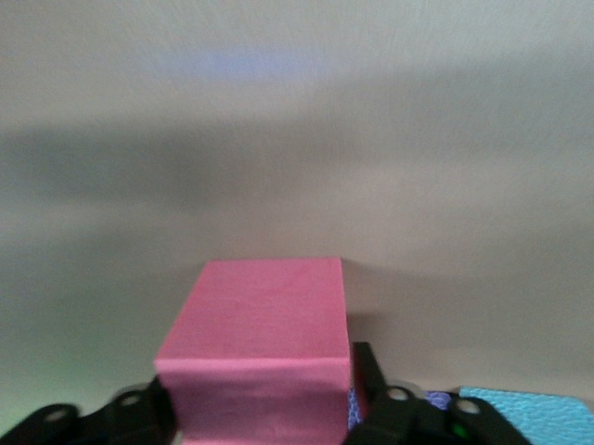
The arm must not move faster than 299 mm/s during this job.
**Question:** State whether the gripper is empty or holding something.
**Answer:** The gripper is holding something between its fingers.

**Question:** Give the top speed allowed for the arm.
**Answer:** 299 mm/s

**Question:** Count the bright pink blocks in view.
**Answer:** There is one bright pink block.

**Question:** From the wrist cam's point of view, where is the light blue block at (x=523, y=407) relative to the gripper's aim, horizontally and vertically (mm)?
**Answer:** right: 120 millimetres; down: 31 millimetres

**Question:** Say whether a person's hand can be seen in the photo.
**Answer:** No, there is no person's hand in the photo.

